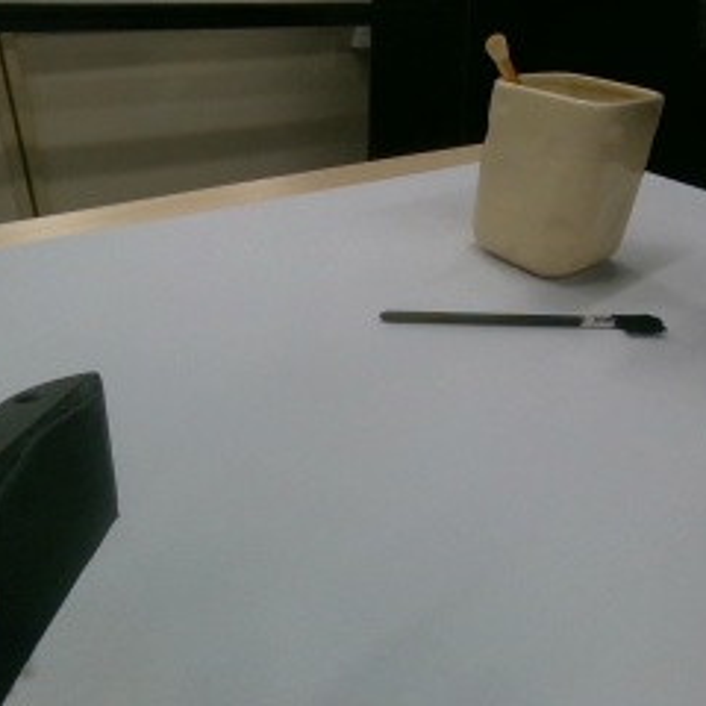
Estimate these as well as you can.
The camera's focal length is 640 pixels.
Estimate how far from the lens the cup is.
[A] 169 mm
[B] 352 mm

B

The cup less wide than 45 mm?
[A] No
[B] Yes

A

